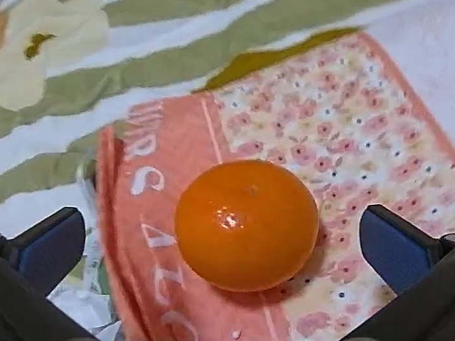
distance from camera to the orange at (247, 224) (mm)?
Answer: about 189 mm
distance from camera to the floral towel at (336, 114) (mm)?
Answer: about 263 mm
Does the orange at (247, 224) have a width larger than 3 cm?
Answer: yep
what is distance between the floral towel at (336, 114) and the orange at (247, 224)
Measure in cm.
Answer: about 10.1 cm
